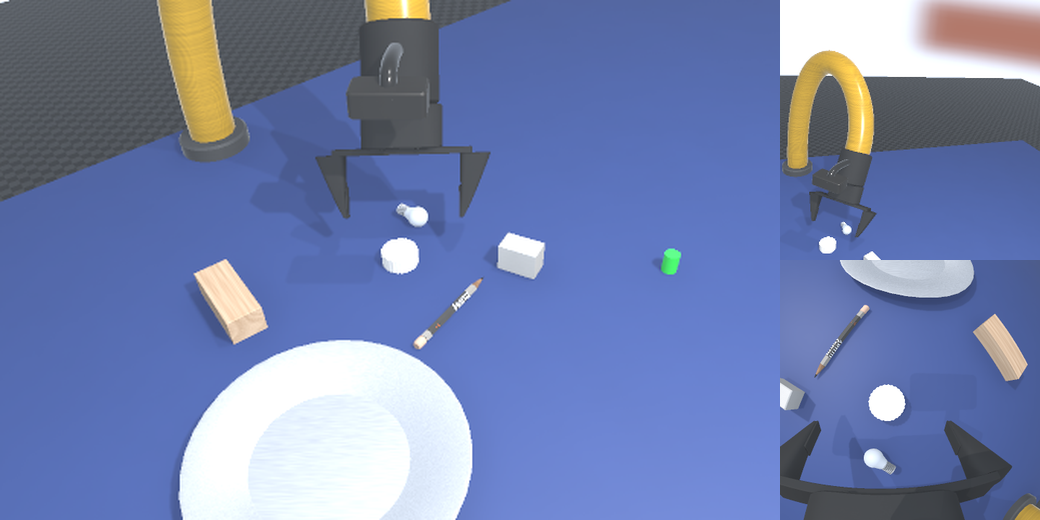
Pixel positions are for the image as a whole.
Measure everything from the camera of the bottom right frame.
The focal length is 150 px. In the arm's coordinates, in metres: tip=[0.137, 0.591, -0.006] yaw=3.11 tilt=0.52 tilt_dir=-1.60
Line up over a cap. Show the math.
Cap: at (887, 402)
Going straight down, the gripper lands at: (882, 420)
Gap right in the image ≈ 0.005 m
Gap up in the image ≈ 0.020 m
Image right, in the arm's axes = (cos(yaw), sin(yaw)) = (cos(3.11), sin(3.11)) = (-1.000, 0.032)
Image up, in the arm's axes = (-sin(yaw), cos(yaw)) = (-0.032, -1.000)
Move = gap right × image right + gap up × image up = 0.005 × (-1.000, 0.032) + 0.020 × (-0.032, -1.000) = (-0.006, -0.020) m
Target = tip + move = (0.137, 0.591) + (-0.006, -0.020) = (0.131, 0.571) m
Distance to move = √((-0.006)² + (-0.020)²) = 0.021 m
Lined up already (within 0.02 m)? 0.021 ≥ 0.02, so no
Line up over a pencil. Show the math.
Pencil: at (841, 338)
Going straight down, the gripper lands at: (882, 420)
Gap right in the image ≈ -0.046 m
Gap up in the image ≈ 0.092 m
Image right, in the arm's axes = (cos(yaw), sin(yaw)) = (cos(3.11), sin(3.11)) = (-1.000, 0.032)
Image up, in the arm's axes = (-sin(yaw), cos(yaw)) = (-0.032, -1.000)
Move = gap right × image right + gap up × image up = -0.046 × (-1.000, 0.032) + 0.092 × (-0.032, -1.000) = (0.043, -0.093) m
Target = tip + move = (0.137, 0.591) + (0.043, -0.093) = (0.180, 0.498) m
Distance to move = √(0.043² + (-0.093)²) = 0.102 m
Lined up already (within 0.02 m)? 0.102 ≥ 0.02, so no
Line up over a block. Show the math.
Block: at (784, 393)
Going straight down, the gripper lands at: (882, 420)
Gap right in the image ≈ -0.102 m
Gap up in the image ≈ 0.029 m
Image right, in the arm's axes = (cos(yaw), sin(yaw)) = (cos(3.11), sin(3.11)) = (-1.000, 0.032)
Image up, in the arm's axes = (-sin(yaw), cos(yaw)) = (-0.032, -1.000)
Move = gap right × image right + gap up × image up = -0.102 × (-1.000, 0.032) + 0.029 × (-0.032, -1.000) = (0.101, -0.032) m
Target = tip + move = (0.137, 0.591) + (0.101, -0.032) = (0.238, 0.559) m
Distance to move = √(0.101² + (-0.032)²) = 0.106 m
Lined up already (within 0.02 m)? 0.106 ≥ 0.02, so no
